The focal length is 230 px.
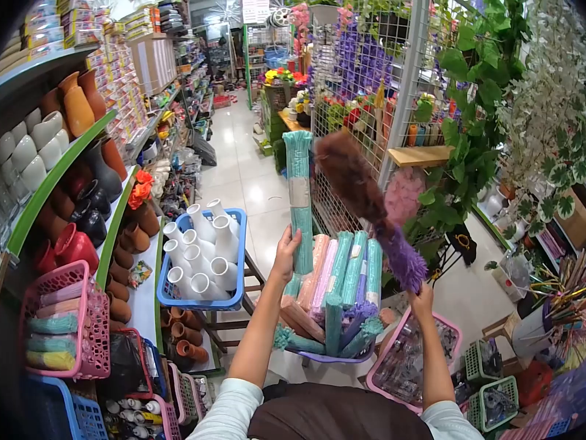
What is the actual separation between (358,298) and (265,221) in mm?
1661

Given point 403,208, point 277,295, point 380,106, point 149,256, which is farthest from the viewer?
point 149,256

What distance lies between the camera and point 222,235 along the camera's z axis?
758mm

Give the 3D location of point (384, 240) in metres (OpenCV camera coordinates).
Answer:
(0.162, 0.037, 0.374)

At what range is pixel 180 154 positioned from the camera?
2020mm

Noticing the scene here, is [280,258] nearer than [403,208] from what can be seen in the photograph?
Yes

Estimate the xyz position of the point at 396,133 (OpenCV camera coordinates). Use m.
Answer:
(0.332, -0.283, 0.638)

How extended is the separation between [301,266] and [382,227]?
0.656ft

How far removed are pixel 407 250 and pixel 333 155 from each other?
235 millimetres

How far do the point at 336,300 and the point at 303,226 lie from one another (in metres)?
0.252

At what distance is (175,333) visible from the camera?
1.013 m

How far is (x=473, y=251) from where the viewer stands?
1.513m

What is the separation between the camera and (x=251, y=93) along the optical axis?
353.6 cm

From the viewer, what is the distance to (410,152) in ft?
2.153

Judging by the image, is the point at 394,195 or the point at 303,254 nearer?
the point at 303,254

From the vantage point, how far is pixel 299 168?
436 millimetres

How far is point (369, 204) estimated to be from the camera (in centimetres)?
32.1

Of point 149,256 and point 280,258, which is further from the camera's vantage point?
point 149,256

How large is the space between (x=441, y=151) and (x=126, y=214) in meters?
1.433

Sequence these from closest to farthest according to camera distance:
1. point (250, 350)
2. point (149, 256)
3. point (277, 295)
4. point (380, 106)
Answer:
point (250, 350)
point (277, 295)
point (380, 106)
point (149, 256)

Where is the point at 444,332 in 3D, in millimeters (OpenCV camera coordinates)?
(634, 477, 701)

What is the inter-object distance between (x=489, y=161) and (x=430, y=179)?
31.5 cm

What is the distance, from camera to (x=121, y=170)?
86.0cm
